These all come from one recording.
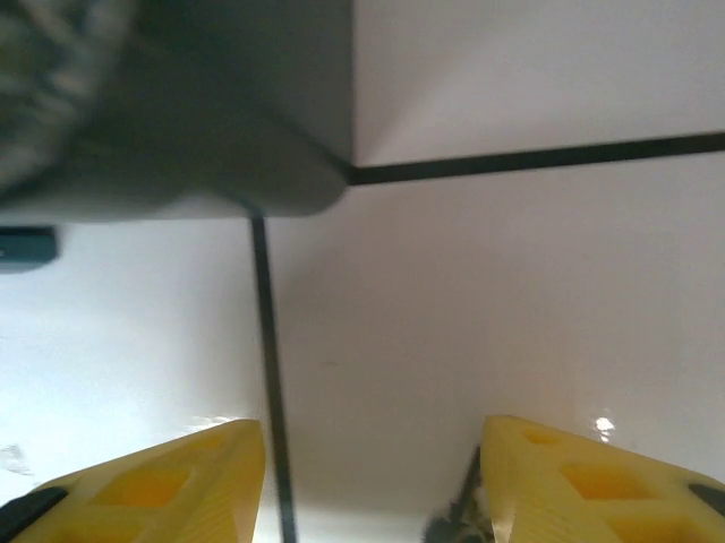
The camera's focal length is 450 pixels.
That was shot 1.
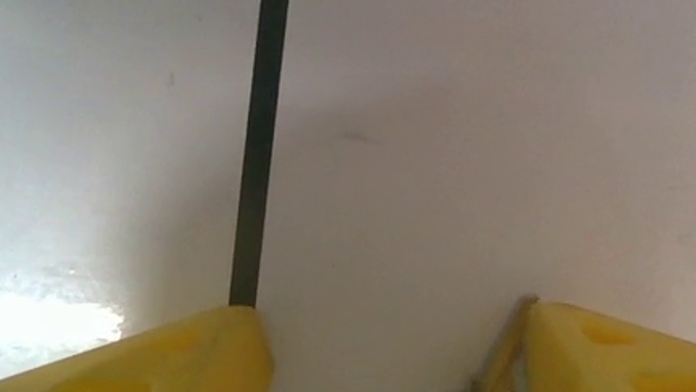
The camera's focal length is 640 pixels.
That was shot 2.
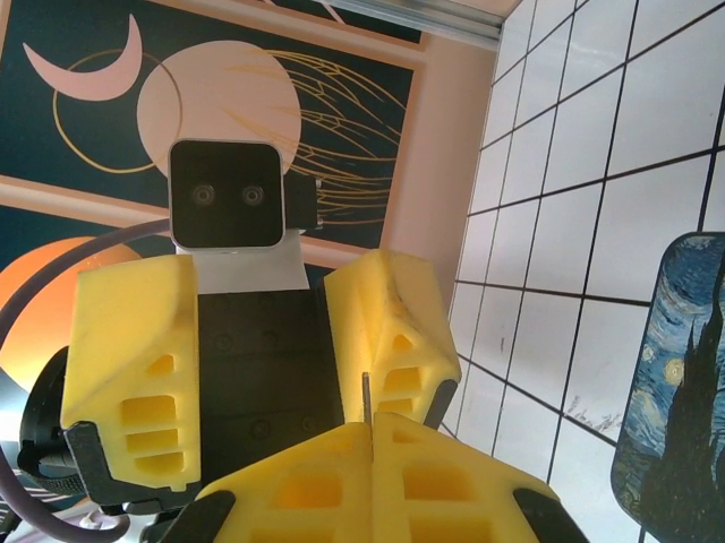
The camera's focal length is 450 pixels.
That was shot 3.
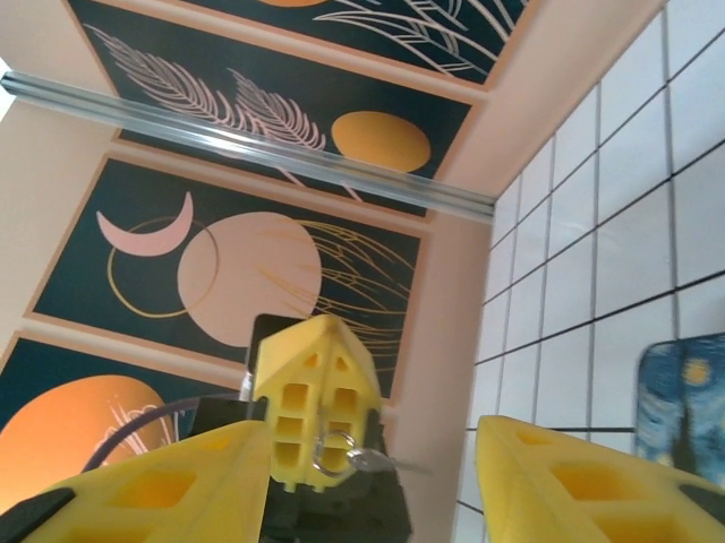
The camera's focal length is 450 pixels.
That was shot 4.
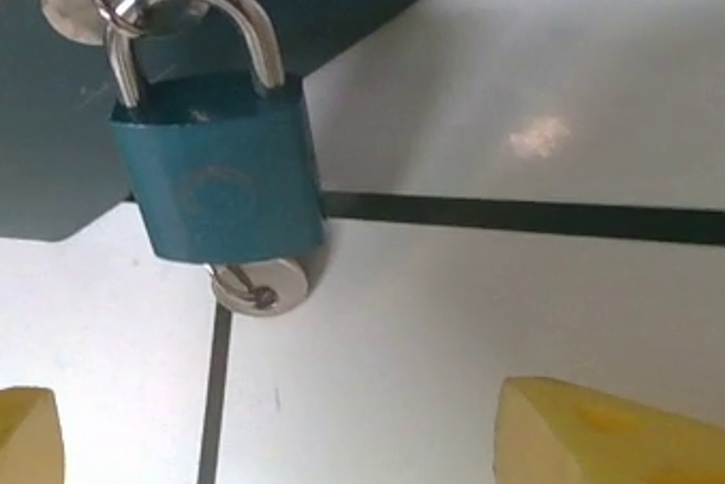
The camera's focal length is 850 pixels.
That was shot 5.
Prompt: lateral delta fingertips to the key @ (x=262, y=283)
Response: 0.2 centimetres to the left

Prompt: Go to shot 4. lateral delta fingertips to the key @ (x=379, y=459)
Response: 0.5 centimetres to the right

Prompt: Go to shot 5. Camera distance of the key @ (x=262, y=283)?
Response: ~12.5 centimetres

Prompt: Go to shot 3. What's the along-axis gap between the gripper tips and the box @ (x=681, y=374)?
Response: ~8.0 centimetres

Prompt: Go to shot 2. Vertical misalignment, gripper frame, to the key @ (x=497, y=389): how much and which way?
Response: 0.8 centimetres down

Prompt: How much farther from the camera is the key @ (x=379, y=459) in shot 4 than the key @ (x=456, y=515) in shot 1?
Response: 7.6 centimetres

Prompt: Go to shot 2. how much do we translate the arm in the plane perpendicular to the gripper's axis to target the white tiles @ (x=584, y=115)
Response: 2.8 centimetres to the right, 3.0 centimetres up

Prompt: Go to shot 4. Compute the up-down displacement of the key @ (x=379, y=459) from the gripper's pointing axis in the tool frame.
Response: 7.0 centimetres down

